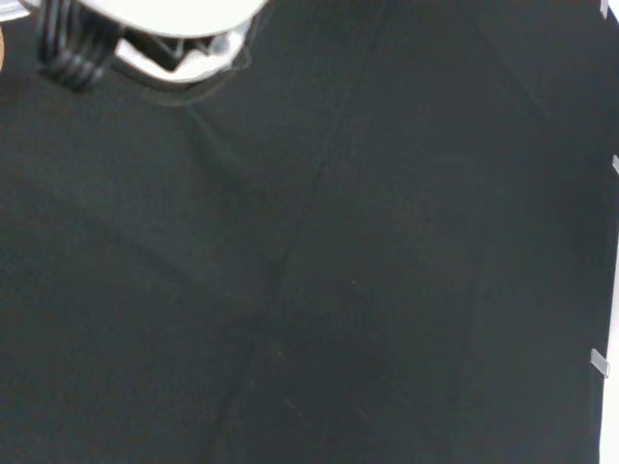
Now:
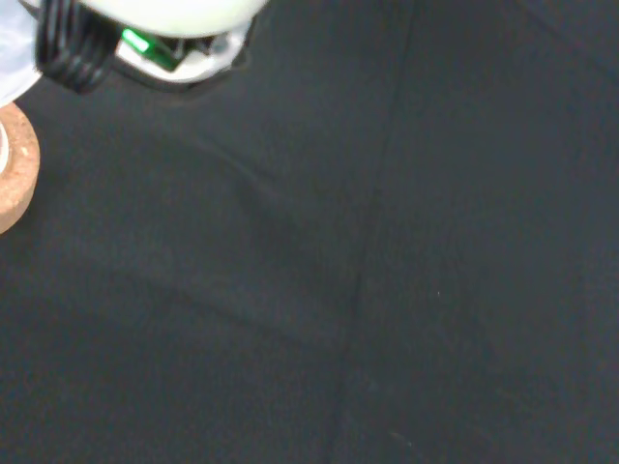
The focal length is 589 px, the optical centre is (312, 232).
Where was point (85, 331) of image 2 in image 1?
[13, 247]
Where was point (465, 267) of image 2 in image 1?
[381, 262]
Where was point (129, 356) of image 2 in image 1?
[53, 281]
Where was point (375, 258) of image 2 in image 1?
[306, 236]
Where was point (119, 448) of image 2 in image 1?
[26, 370]
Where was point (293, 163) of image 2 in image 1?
[250, 127]
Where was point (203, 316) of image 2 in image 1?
[134, 257]
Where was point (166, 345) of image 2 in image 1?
[93, 278]
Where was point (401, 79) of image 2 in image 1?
[364, 72]
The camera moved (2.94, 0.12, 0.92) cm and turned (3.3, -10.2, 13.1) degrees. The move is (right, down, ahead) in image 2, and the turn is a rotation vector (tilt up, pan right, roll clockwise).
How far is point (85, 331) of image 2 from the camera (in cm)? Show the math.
Same point in image 1: (13, 247)
Lens distortion: small
Without the rotation = (13, 247) rotated by (-3.3, 10.2, -13.1) degrees = (147, 330)
Shift in x = 147 - 85 = 62 px
Pixels from centre = 147 - 312 = -165 px
Depth = (focal length * move right - pixels from centre * move ahead) / shift = (589 * 2.94 - (-165) * 0.92) / 62 = (1731.66 - (-151.8)) / 62 = 1883.46 / 62 = 30.4 cm
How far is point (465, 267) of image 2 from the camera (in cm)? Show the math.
Same point in image 1: (381, 262)
Lens distortion: small
Without the rotation = (381, 262) rotated by (-3.3, 10.2, -13.1) degrees = (500, 268)
Shift in x = 500 - 465 = 35 px
Pixels from centre = 500 - 312 = 188 px
Depth = (focal length * move right - pixels from centre * move ahead) / shift = (589 * 2.94 - 188 * 0.92) / 35 = (1731.66 - 172.96) / 35 = 1558.7 / 35 = 44.5 cm
